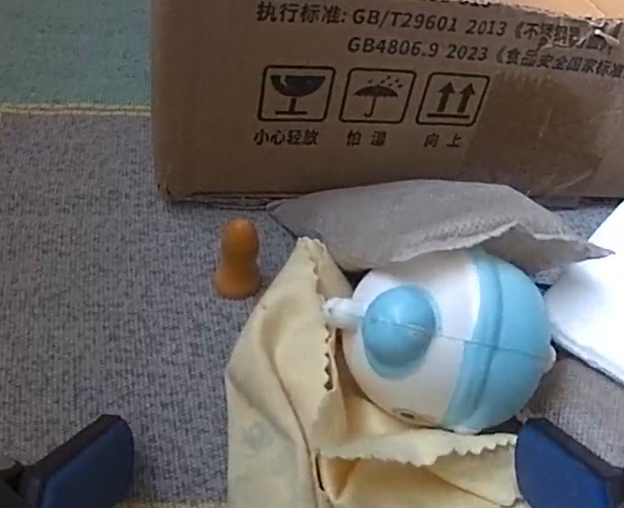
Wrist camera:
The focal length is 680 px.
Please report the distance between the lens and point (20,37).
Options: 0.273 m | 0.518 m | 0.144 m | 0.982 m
0.273 m

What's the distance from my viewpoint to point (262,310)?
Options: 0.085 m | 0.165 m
0.165 m

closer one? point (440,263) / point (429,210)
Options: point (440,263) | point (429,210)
point (440,263)

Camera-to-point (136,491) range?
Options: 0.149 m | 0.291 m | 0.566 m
0.149 m

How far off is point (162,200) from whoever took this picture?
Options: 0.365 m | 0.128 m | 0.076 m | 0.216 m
0.216 m

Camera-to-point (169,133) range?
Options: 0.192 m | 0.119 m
0.192 m

